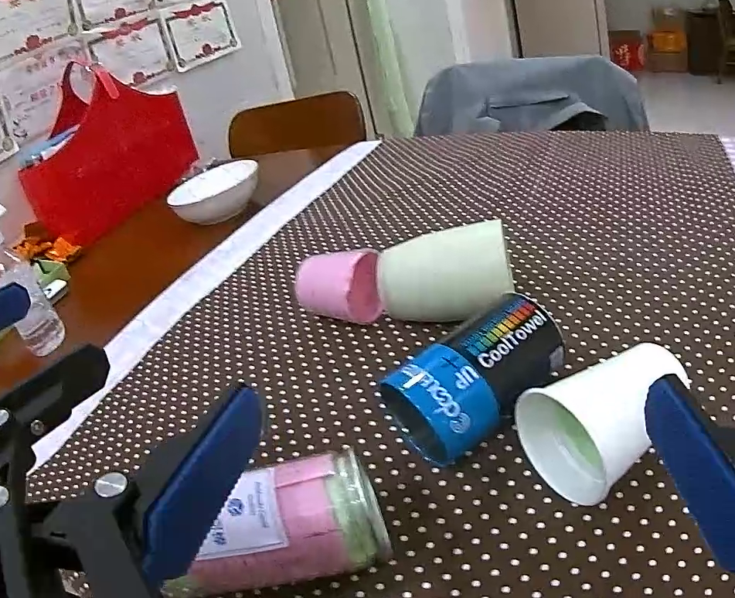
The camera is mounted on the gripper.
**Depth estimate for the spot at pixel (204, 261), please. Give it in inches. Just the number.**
24.3

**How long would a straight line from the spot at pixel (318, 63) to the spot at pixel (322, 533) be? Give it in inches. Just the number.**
101.5

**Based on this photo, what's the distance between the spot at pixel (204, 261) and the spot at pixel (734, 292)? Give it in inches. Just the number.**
23.8

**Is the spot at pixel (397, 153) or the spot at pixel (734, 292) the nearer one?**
spot at pixel (734, 292)

